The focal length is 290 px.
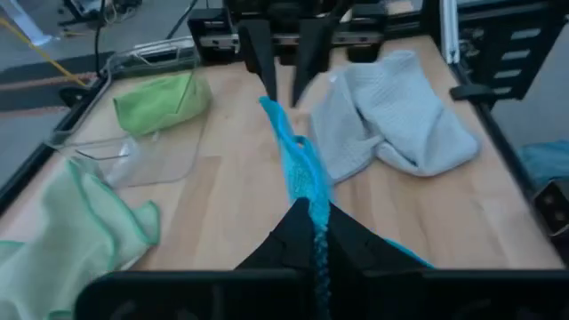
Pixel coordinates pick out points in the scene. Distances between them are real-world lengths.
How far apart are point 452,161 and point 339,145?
138 millimetres

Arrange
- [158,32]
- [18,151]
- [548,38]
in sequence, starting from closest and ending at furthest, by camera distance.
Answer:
[548,38], [18,151], [158,32]

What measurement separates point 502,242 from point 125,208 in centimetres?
44.7

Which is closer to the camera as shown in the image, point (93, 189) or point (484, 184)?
point (484, 184)

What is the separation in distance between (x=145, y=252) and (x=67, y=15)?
4.901 m

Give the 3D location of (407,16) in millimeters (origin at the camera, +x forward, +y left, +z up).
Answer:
(572, -242, 294)

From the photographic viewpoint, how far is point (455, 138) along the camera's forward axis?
35.4 centimetres

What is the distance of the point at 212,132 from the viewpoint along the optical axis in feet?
1.575

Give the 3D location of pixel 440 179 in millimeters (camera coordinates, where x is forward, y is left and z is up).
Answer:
(337, -181, -19)

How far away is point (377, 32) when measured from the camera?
25.7 centimetres

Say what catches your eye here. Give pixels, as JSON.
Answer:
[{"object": "blue towel", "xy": [269, 108]}]

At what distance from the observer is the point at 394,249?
0.218ft

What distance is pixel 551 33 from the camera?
532mm

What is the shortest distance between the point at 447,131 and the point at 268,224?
0.831 feet

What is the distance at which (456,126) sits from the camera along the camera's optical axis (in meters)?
0.367

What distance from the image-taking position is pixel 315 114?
0.449 metres

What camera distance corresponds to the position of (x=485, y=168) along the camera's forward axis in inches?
13.13

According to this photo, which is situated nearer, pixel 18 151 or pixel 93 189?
pixel 93 189
